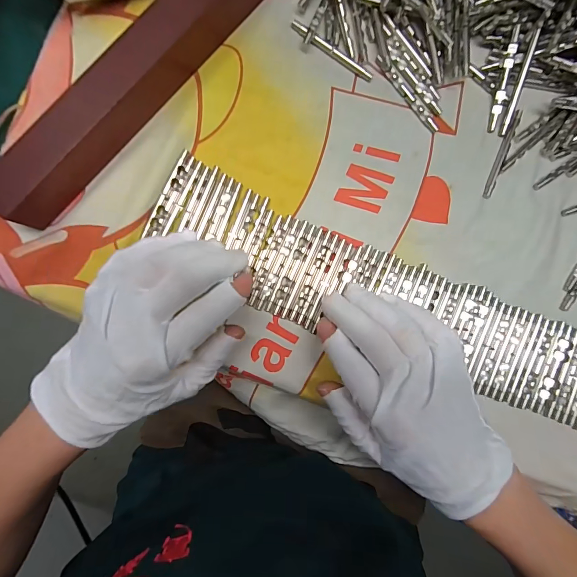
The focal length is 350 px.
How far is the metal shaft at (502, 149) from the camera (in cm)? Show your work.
Opposite edges: (518, 110), (485, 198)
Actual span ≈ 6.9 cm
Span in pixels = √((518 − 485)² + (198 − 110)²) = 94 px
Depth = focal length × actual span / span in pixels = 350 × 6.9 / 94 = 25.7 cm
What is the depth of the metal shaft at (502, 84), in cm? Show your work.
Opposite edges: (515, 23), (492, 132)
Actual span ≈ 7.9 cm
Span in pixels = √((515 − 492)² + (132 − 23)²) = 111 px
Depth = focal length × actual span / span in pixels = 350 × 7.9 / 111 = 24.9 cm
